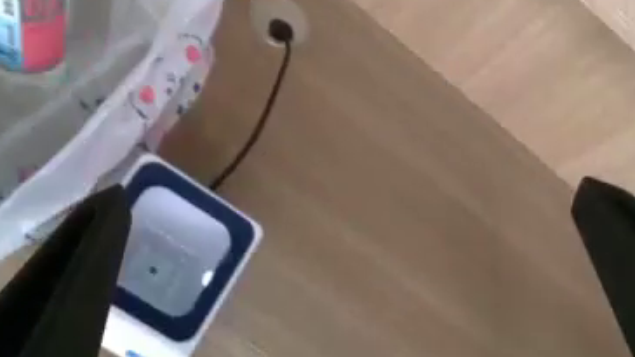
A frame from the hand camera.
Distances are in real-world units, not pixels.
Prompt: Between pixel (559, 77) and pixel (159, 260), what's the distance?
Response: 381mm

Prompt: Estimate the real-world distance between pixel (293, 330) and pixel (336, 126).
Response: 187mm

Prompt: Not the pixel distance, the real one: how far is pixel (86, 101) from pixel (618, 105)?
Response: 440mm

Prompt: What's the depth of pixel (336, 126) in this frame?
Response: 513mm

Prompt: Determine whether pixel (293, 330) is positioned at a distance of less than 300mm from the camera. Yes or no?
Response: no

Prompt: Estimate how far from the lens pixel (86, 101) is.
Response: 419mm

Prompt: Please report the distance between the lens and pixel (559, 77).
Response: 514mm

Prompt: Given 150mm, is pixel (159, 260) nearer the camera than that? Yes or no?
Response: no

